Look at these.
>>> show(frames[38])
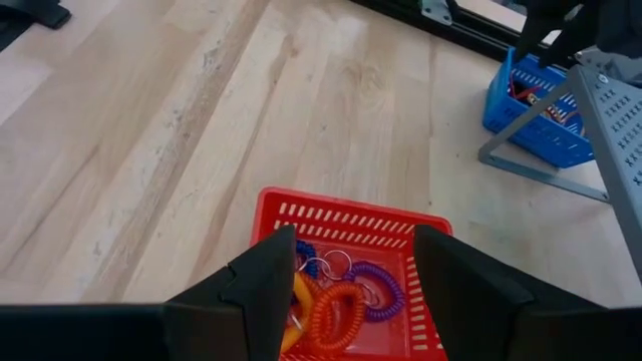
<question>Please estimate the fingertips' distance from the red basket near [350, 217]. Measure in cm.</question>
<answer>14.5</answer>
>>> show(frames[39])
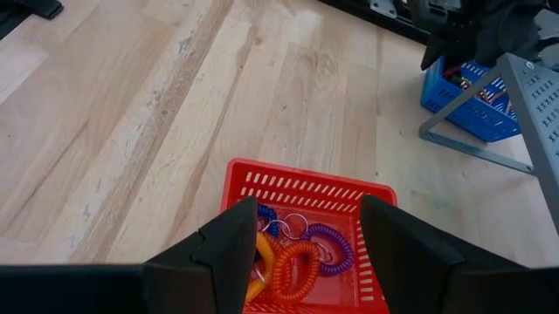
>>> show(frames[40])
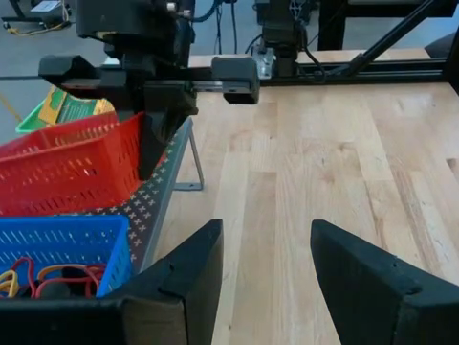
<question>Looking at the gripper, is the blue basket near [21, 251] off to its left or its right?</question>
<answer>left</answer>
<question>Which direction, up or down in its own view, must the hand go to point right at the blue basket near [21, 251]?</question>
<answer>down</answer>
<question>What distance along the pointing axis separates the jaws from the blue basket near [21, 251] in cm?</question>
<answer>12.3</answer>
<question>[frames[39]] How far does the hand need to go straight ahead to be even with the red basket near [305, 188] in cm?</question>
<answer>13.6</answer>
